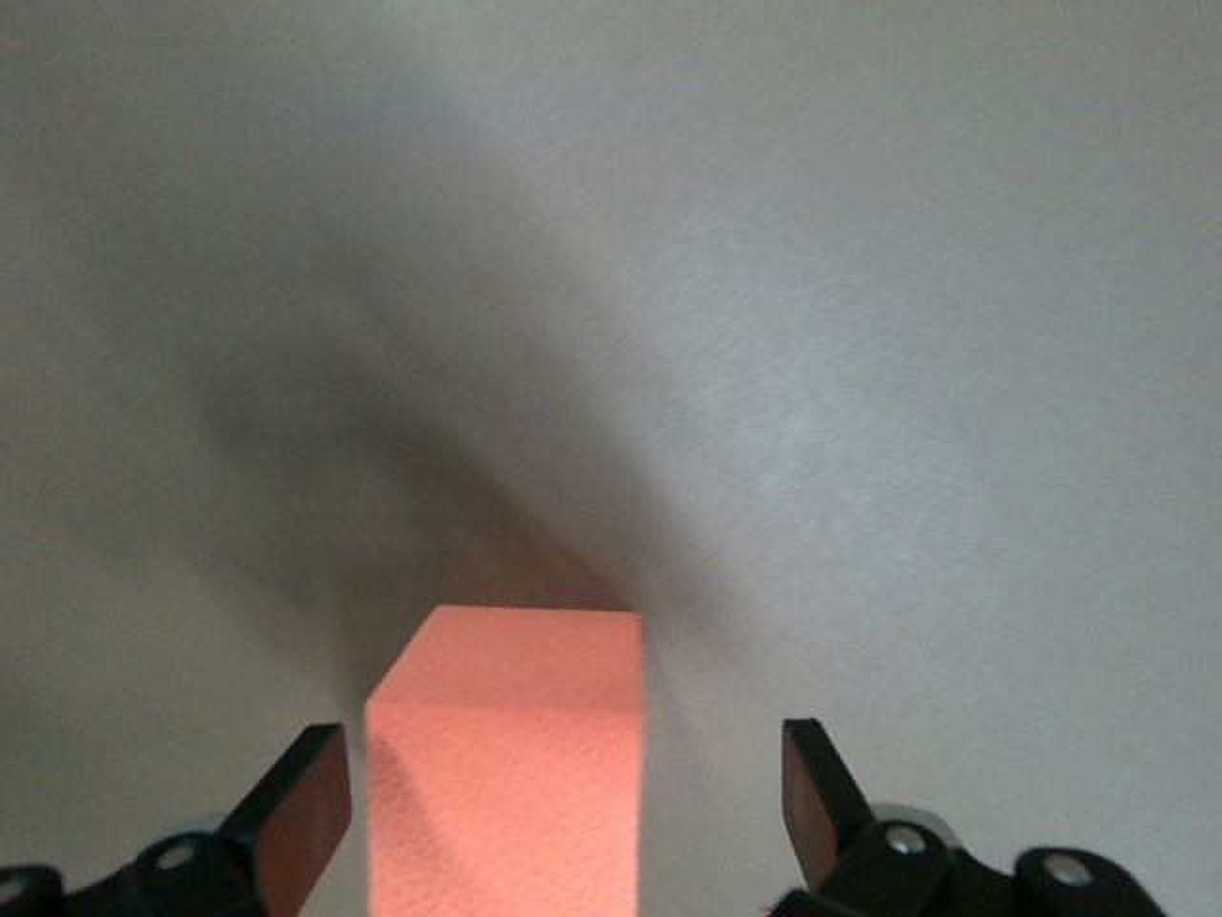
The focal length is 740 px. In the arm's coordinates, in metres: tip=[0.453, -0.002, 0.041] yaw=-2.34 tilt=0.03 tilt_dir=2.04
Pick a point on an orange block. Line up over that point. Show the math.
Orange block: pixel (503, 725)
Where the gripper would land: (566, 730)
Offset right in the image ~ -0.013 m
Offset up in the image ~ 0.007 m
Image right, in the arm's axes = (cos(yaw), sin(yaw)) = (cos(-2.34), sin(-2.34)) = (-0.696, -0.718)
Image up, in the arm's axes = (-sin(yaw), cos(yaw)) = (0.718, -0.696)
Move = offset right * image right + offset up * image up = -0.013 * (-0.696, -0.718) + 0.007 * (0.718, -0.696) = (0.014, 0.004) m
Goal = tip + move = (0.453, -0.002) + (0.014, 0.004) = (0.467, 0.002) m
Length of the move = sqrt(0.014**2 + 0.004**2) = 0.015 m
Already lined up (within 0.02 m)? 0.015 < 0.02, so yes
